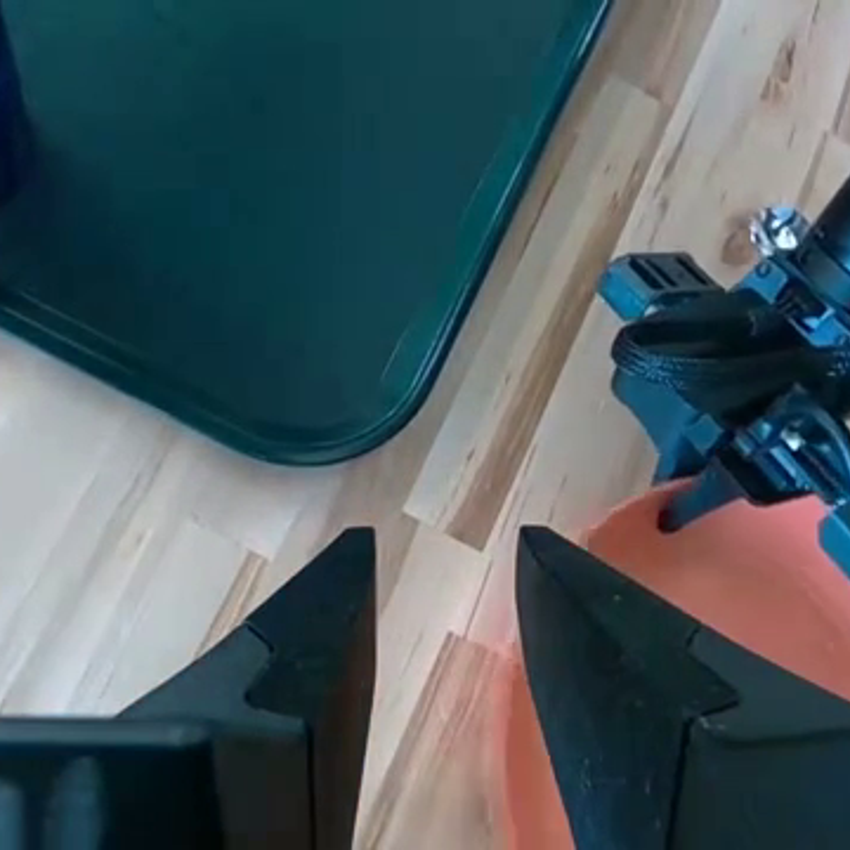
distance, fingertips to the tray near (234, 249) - 0.297 m
